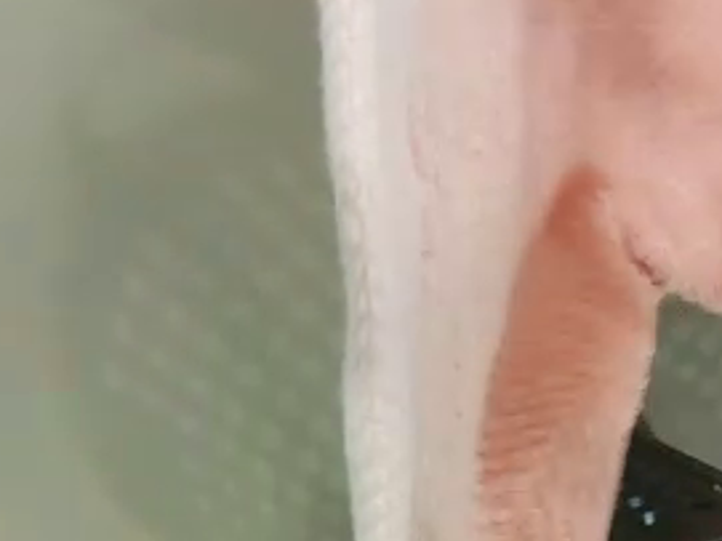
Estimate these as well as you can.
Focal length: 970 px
measured depth of the spot at pixel [278, 430]: 51.3cm
measured depth of the spot at pixel [129, 75]: 47.1cm
measured depth of the spot at pixel [43, 193]: 47.4cm
measured depth of the spot at pixel [30, 57]: 46.1cm
measured depth of the spot at pixel [115, 209]: 48.1cm
measured depth of the spot at pixel [206, 537]: 51.7cm
the spot at pixel [670, 318] depth estimate: 54.0cm
